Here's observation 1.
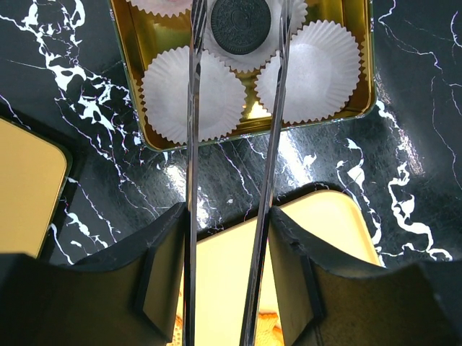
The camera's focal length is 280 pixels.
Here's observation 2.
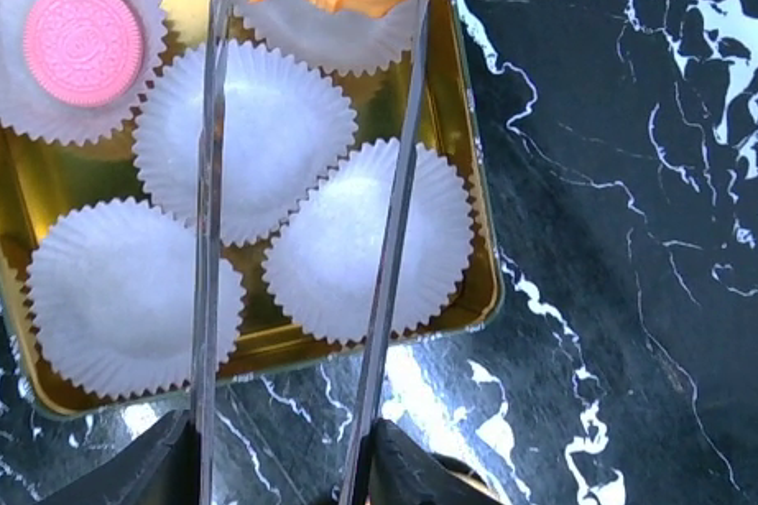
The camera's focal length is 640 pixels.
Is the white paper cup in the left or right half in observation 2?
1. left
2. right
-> 1
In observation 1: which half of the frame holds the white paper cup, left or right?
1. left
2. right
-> 2
